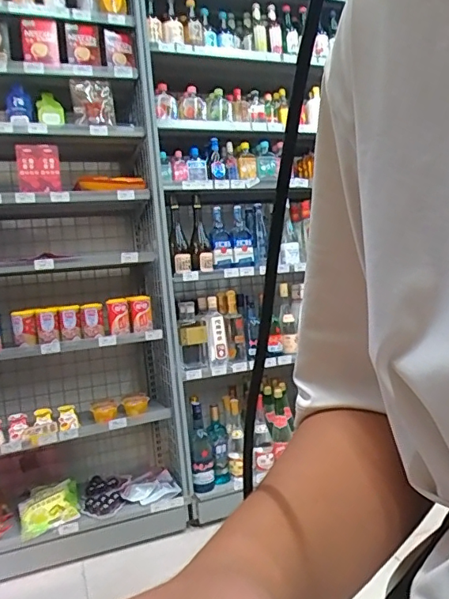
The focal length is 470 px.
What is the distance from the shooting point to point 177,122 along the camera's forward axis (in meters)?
1.609

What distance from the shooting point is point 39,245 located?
1.714 metres

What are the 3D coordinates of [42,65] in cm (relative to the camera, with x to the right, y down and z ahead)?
(-56.3, -72.4, 145.9)

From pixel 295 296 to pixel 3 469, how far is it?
1239 mm

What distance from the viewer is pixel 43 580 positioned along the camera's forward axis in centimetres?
135.5

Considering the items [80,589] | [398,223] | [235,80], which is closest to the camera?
[398,223]

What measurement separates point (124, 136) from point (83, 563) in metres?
1.343

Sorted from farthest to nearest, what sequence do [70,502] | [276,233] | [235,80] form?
[235,80] → [70,502] → [276,233]

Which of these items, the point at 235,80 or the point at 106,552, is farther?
the point at 235,80

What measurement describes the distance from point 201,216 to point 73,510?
3.383 feet

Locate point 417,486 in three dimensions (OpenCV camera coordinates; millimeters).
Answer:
(103, 100, 252)

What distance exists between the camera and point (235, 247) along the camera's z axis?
1.653 metres

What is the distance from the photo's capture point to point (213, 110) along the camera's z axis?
5.472ft

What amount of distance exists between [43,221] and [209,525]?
1213mm

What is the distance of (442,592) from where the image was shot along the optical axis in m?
0.207

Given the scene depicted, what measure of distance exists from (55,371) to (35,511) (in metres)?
0.490

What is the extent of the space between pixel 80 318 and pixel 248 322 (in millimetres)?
563

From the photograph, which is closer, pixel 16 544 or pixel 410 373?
pixel 410 373

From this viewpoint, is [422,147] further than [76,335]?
No

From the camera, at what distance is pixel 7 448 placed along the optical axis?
1.375 metres

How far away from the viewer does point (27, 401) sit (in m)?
1.713

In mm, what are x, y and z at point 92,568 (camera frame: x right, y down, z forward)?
(-387, 787, 1381)

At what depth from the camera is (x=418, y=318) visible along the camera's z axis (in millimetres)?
226
